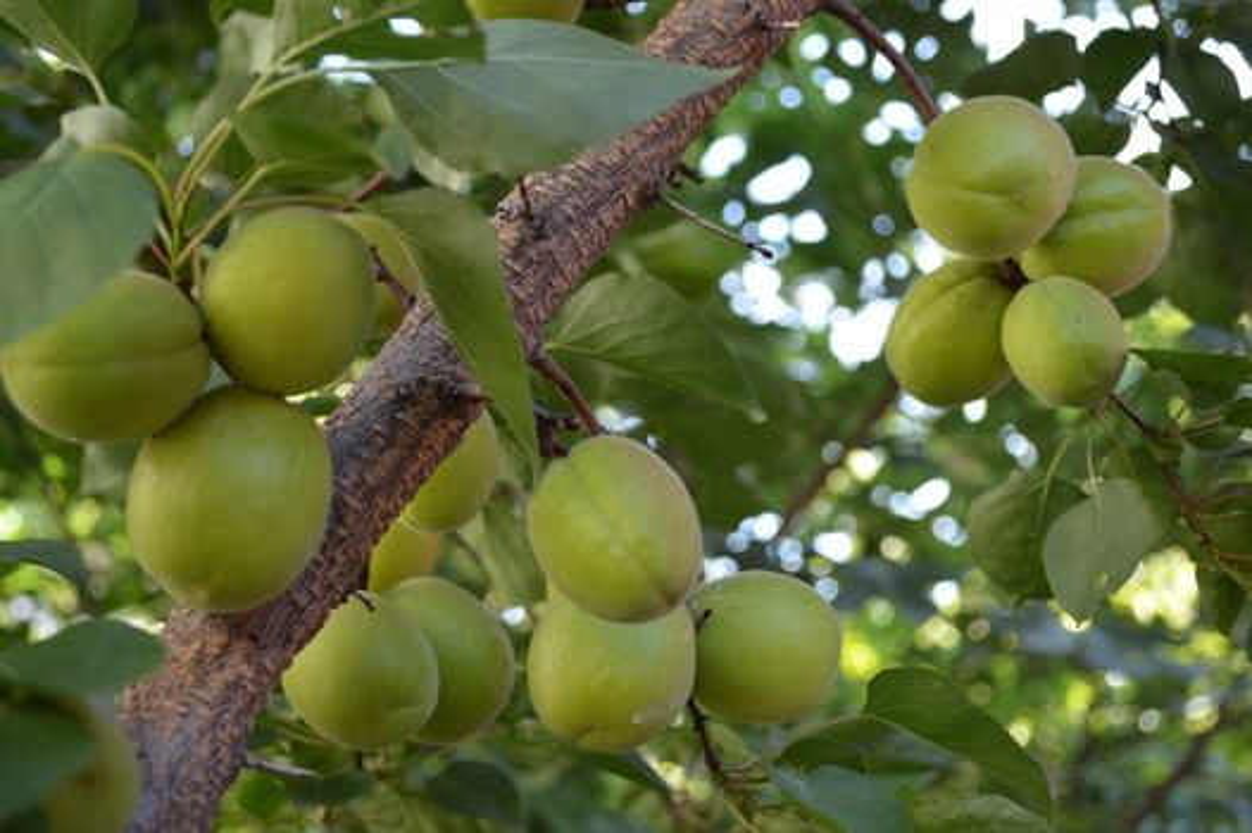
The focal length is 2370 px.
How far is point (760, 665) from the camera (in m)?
0.55
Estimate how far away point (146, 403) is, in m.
0.45
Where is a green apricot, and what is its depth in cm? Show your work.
Location: (229, 500)
Edges: (177, 598), (282, 401)
Span in the image = sqrt((282 - 177)^2 + (598 - 401)^2) = 223 px
Actual span ≈ 4.3 cm
Distance = focal length * actual span / span in the image = 2370 * 4.3 / 223 = 45.7 cm
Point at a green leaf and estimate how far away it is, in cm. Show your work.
Location: (536, 96)
Edges: (398, 113), (724, 74)
Span in the image = sqrt((724 - 398)^2 + (113 - 74)^2) = 328 px
Actual span ≈ 6.4 cm
Distance = focal length * actual span / span in the image = 2370 * 6.4 / 328 = 46.2 cm
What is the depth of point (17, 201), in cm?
41.6
